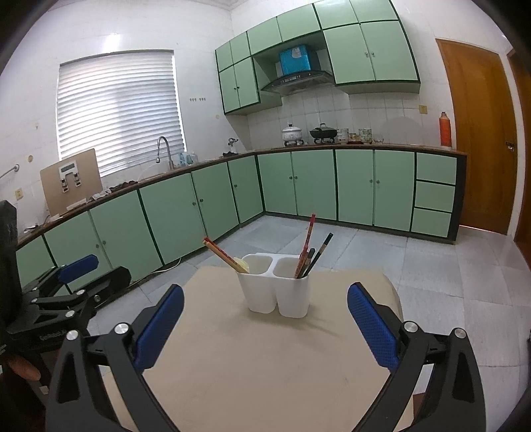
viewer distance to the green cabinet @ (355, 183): 1.674 meters
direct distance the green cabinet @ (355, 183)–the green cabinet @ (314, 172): 0.427 meters
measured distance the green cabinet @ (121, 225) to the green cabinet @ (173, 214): 0.468 meters
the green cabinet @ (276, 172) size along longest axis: 0.689 meters
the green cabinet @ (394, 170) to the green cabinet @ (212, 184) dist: 1.628 meters
